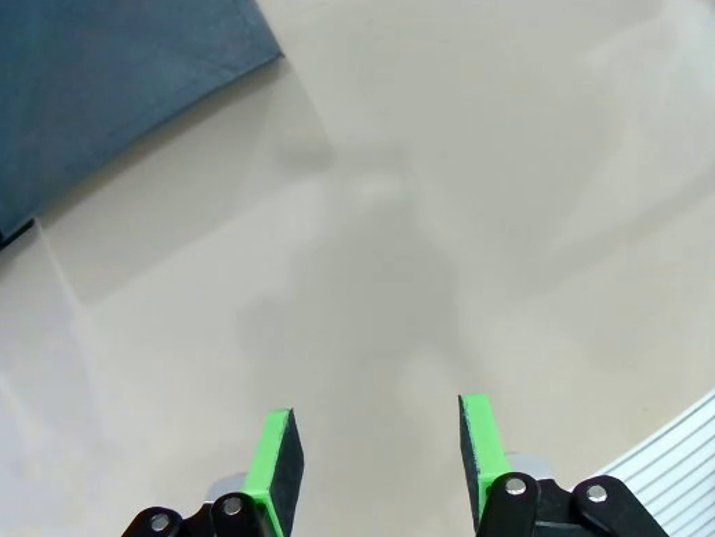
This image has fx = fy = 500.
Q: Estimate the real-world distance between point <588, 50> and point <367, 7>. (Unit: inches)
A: 6.6 inches
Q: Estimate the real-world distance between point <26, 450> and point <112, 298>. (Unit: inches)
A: 6.8 inches
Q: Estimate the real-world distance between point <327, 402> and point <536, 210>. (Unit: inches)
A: 8.0 inches
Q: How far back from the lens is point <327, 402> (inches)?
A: 13.9 inches
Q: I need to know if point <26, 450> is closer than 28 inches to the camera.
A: yes
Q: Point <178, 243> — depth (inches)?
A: 13.2 inches
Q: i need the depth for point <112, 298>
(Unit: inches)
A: 13.3 inches
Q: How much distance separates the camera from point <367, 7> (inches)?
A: 12.6 inches
